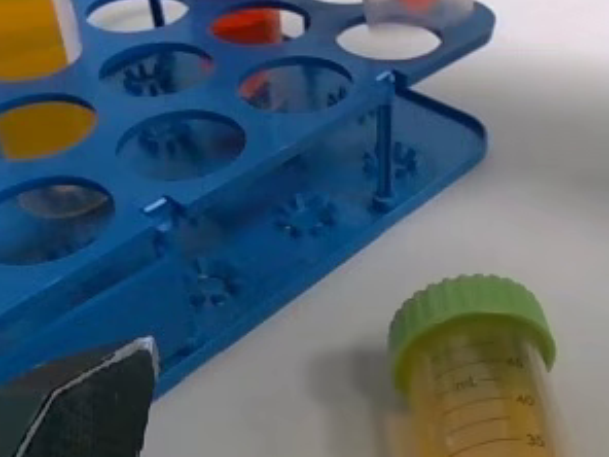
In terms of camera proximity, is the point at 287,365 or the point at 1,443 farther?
the point at 287,365

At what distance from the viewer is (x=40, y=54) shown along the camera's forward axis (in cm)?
21.2

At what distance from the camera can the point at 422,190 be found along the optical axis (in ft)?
0.772

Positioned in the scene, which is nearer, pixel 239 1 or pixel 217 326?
pixel 217 326

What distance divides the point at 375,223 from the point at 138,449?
0.464ft

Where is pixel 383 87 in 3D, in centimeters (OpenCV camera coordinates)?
(2.0, -3.5, 20.4)

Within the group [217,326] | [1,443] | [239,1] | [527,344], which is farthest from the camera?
[239,1]

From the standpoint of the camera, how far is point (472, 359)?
156 millimetres

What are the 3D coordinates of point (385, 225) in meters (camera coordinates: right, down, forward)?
(0.023, -0.001, 0.228)

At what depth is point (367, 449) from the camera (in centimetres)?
17.1

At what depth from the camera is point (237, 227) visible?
0.745 feet

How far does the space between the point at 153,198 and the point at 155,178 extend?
1.9cm

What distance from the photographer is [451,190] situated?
0.241m

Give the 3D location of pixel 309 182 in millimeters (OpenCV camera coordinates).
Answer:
(2, -13, 242)

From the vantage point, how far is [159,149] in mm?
196

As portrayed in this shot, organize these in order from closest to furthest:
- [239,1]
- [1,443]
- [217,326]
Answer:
[1,443]
[217,326]
[239,1]

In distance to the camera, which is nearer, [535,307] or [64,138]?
[535,307]

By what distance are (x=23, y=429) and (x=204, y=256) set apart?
5.87 inches

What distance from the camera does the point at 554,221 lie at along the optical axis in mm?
226

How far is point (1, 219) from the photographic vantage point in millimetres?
189

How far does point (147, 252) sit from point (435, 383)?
0.063 metres

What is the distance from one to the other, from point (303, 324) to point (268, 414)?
0.097ft
